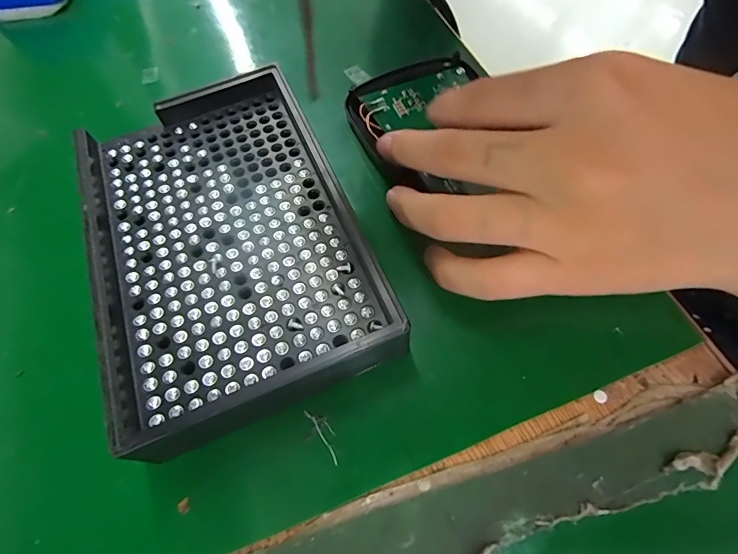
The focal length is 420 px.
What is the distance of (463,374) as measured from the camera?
0.14m

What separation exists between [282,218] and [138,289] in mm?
57

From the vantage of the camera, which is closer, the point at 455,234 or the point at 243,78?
the point at 455,234

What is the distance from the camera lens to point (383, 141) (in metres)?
0.17

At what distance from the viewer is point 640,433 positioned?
126mm

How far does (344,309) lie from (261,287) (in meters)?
0.03

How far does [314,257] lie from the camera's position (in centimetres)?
14.8

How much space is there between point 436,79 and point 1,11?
27.2 centimetres

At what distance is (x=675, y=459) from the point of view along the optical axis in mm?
120

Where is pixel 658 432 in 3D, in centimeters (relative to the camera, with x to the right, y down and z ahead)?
(8.7, 4.7, 12.5)

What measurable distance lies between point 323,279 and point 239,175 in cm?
6.1

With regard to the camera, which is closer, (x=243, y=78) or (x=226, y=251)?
(x=226, y=251)

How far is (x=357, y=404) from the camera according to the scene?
13.7cm

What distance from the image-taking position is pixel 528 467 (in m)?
0.12

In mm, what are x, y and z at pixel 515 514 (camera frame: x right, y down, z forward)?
(42, 68, 118)

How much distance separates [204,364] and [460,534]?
0.300 feet

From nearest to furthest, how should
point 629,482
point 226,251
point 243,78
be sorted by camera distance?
point 629,482 < point 226,251 < point 243,78

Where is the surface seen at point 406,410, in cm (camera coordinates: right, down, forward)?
(1.2, 4.3, 13.5)

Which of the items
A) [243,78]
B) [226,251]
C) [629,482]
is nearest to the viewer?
[629,482]

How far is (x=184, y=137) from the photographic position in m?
0.18

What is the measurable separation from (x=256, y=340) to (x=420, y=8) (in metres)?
0.21

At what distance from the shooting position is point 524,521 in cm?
11.7

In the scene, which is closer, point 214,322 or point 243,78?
point 214,322
